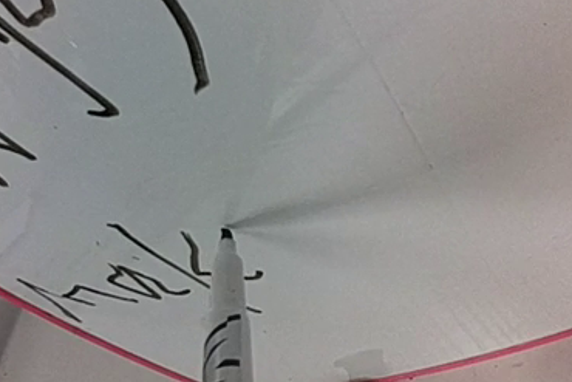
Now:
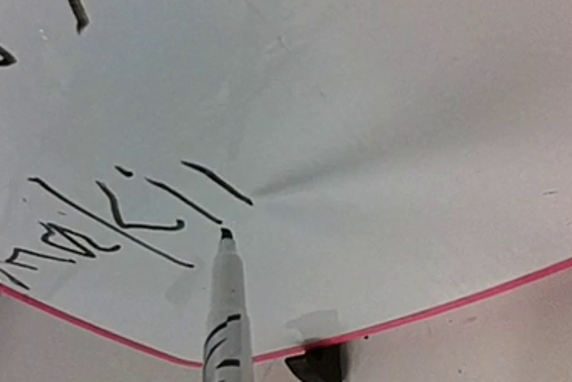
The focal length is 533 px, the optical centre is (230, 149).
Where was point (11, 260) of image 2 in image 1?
[69, 295]
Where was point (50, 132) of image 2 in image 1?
[142, 183]
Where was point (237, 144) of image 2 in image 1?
[336, 206]
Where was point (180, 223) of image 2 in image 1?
[258, 273]
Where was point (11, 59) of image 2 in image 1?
[113, 111]
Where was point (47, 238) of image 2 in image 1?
[113, 279]
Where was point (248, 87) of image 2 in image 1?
[360, 156]
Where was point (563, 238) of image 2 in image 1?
out of view
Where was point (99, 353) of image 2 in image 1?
[129, 375]
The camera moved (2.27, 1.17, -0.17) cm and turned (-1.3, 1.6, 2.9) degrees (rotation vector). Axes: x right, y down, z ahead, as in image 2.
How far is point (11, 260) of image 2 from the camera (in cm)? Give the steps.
Same point in image 1: (69, 295)
Lens distortion: too large to triangulate
Depth by eye ~ 20.2 cm
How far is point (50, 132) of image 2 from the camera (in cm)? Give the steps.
Same point in image 1: (142, 183)
Lens distortion: too large to triangulate
Depth by eye ~ 14.1 cm
